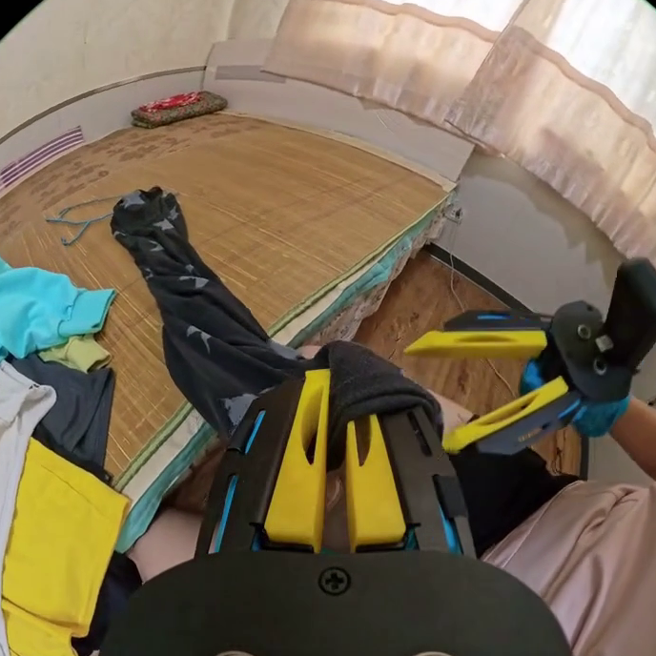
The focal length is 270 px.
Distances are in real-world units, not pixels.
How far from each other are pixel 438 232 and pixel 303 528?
1.585 m

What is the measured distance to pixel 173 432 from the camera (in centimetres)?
27.3

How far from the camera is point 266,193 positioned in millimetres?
689

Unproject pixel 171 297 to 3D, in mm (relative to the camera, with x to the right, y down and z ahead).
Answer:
(-234, -52, 367)

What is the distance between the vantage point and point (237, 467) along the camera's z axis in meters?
0.071

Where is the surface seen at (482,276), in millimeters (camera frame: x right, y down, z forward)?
(974, -355, 1535)

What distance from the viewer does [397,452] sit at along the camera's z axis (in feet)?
0.248

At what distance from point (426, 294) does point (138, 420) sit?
4.518ft

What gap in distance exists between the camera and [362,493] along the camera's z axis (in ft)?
0.210

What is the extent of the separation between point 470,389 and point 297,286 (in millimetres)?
979

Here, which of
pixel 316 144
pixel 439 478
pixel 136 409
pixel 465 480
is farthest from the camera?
pixel 316 144

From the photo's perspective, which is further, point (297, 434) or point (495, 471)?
point (495, 471)

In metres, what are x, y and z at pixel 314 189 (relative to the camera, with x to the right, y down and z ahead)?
(-0.044, -0.411, 0.749)

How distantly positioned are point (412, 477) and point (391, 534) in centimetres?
1.9

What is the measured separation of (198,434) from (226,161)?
35.56 inches

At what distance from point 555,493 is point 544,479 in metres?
0.023

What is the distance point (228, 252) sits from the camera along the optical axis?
50.1 centimetres

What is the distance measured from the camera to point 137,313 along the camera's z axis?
1.227ft

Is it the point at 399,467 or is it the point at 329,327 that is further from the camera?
the point at 329,327

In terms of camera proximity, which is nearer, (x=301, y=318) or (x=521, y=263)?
(x=301, y=318)

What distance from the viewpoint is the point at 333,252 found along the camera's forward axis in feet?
1.830

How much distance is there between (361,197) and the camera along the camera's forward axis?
77.1 centimetres

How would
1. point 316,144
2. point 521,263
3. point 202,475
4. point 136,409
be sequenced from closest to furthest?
point 136,409 < point 202,475 < point 316,144 < point 521,263
